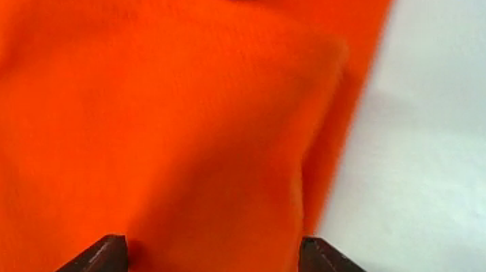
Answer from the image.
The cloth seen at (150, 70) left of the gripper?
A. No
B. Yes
B. Yes
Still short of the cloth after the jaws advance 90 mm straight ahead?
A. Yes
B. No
B. No
